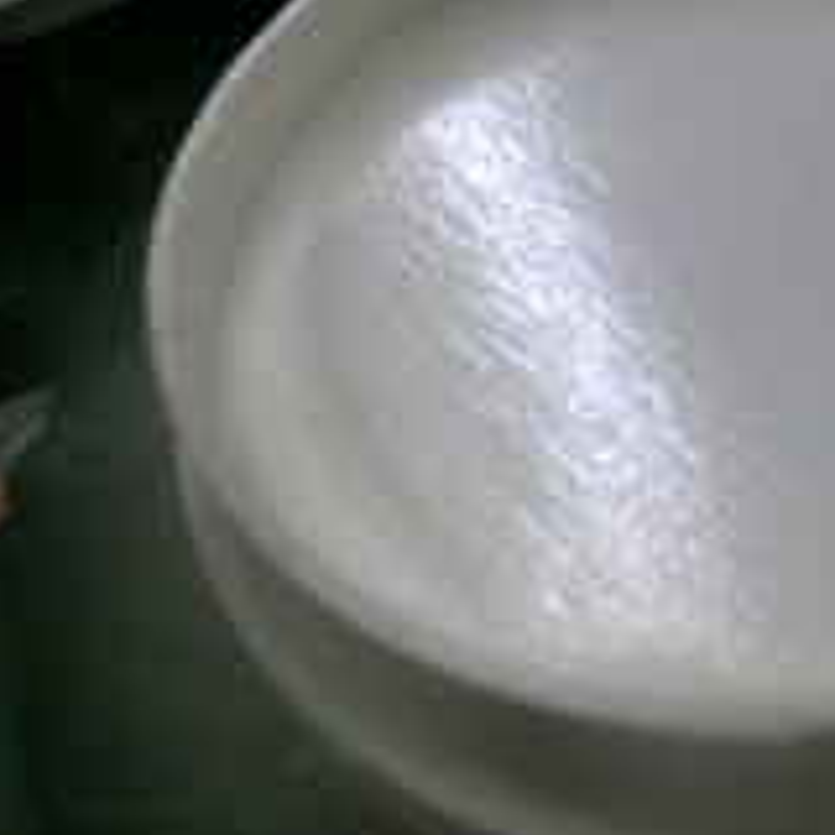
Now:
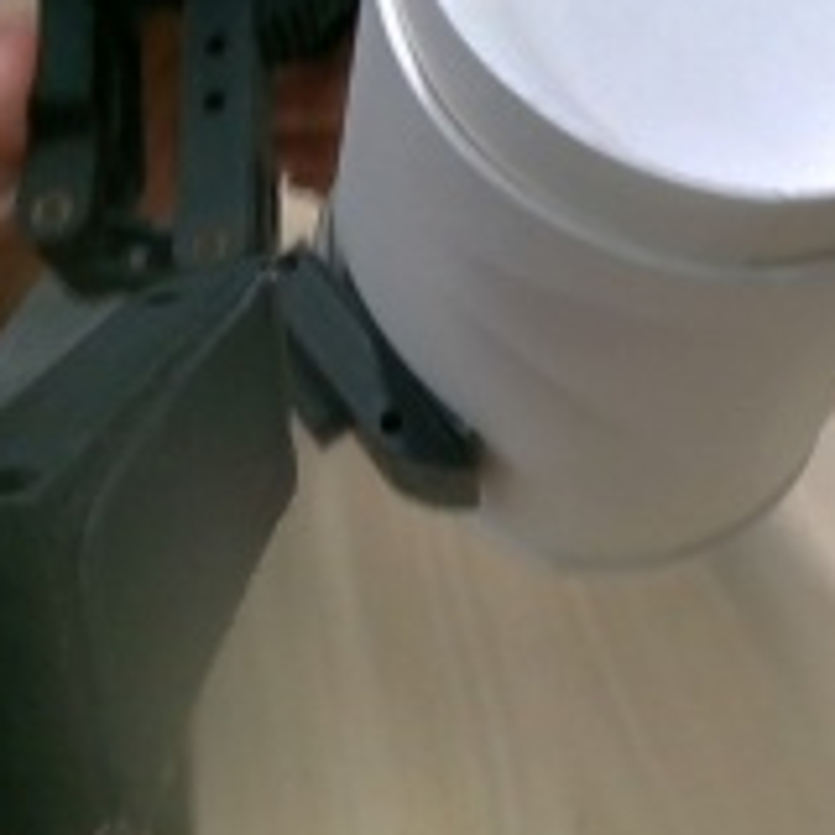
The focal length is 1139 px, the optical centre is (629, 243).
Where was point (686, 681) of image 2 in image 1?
out of view
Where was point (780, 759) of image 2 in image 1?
out of view
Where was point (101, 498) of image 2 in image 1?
on the gripper
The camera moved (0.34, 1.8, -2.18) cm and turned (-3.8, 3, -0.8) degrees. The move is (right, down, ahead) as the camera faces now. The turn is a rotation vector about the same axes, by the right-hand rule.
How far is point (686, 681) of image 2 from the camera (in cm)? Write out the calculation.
Match in image 1: out of view, so can't triangulate
Depth ≈ 21.7 cm
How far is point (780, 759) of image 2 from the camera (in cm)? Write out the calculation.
Match in image 1: out of view, so can't triangulate
Depth ≈ 20.0 cm
